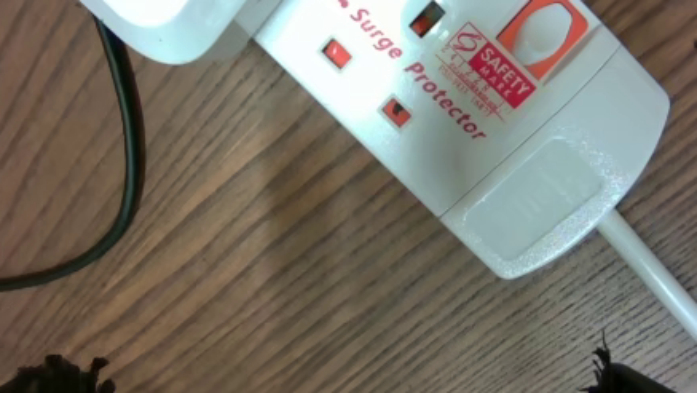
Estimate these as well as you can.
the spot at pixel (x=653, y=275) depth from viewpoint - 6.0 in
camera-to-spot at pixel (x=576, y=347) distance - 7.0 in
farther one between the spot at pixel (x=287, y=146) and the spot at pixel (x=584, y=67) - the spot at pixel (x=287, y=146)
camera depth of the spot at pixel (x=78, y=251) - 7.8 in
camera-to-spot at pixel (x=101, y=37) distance - 6.7 in
